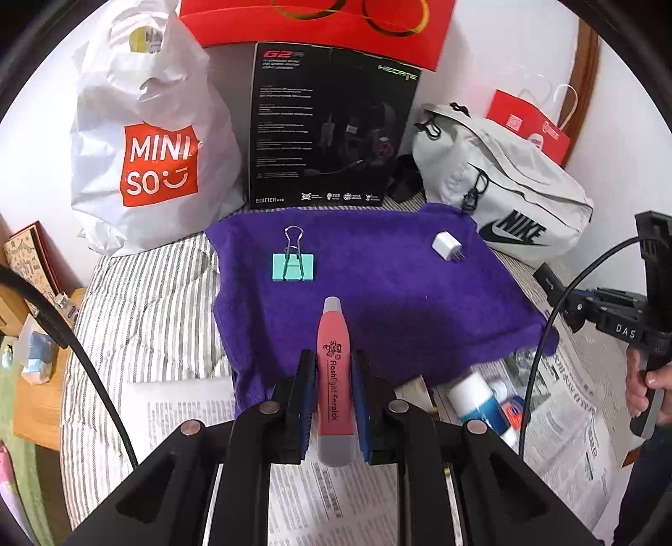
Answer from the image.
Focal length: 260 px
Seen from the camera, the white charger plug at (447, 247) lies at a depth of 12.3 inches.
Measured from the camera, the farther of the pink flashlight earpick pen at (334, 361) and the black headset box at (328, 126) is the black headset box.
Between the black headset box at (328, 126) and the purple towel at (399, 286), the distance is 8.5 inches.
The real-world distance between the pink flashlight earpick pen at (334, 361) and the white charger plug at (447, 247) is approximately 10.5 inches.
Measured from the camera, the white Miniso bag at (147, 147) is 6.6 inches away.
